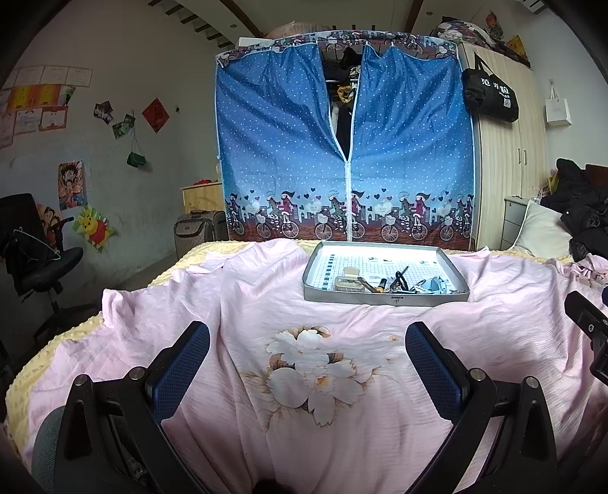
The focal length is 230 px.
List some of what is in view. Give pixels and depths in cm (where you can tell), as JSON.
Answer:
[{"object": "small clear box", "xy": [348, 283]}, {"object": "office chair", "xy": [34, 258]}, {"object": "blue zip wardrobe", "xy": [344, 152], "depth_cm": 114.8}, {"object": "shallow grey tray", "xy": [386, 300], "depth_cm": 41.8}]

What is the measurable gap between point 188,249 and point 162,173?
4.413ft

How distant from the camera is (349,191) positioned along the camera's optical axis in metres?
1.182

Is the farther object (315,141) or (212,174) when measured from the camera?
(212,174)

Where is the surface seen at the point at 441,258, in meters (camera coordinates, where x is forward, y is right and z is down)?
(0.560, 0.371, 0.007)

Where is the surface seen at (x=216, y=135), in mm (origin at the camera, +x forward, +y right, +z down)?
(1277, -571, -777)

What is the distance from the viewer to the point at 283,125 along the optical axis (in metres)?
1.151

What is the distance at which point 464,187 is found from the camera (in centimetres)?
106.3

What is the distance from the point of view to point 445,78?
0.844m

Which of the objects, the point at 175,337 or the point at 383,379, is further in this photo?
the point at 175,337

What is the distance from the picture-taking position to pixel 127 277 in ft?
5.588

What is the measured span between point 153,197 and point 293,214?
1.709m

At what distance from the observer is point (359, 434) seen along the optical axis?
16.6 centimetres

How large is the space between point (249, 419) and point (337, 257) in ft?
1.655

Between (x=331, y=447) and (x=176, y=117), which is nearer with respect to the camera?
(x=331, y=447)

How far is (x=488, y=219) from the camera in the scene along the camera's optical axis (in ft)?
3.665

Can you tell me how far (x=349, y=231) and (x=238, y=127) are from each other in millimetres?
901

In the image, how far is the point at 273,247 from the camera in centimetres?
62.2
